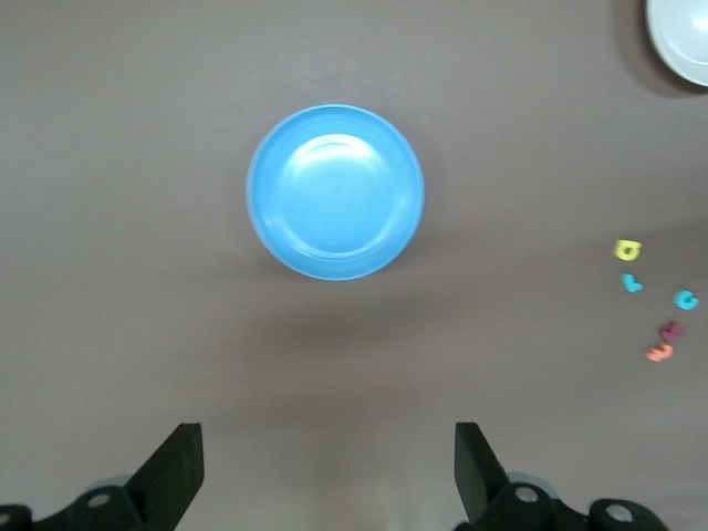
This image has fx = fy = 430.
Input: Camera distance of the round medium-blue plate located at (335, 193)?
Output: 19.8 inches
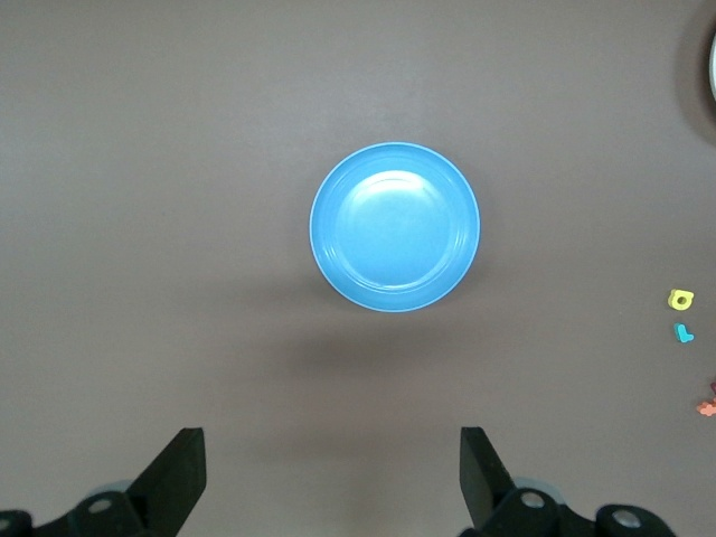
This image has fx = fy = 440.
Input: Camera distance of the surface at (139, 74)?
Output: 19.5 inches
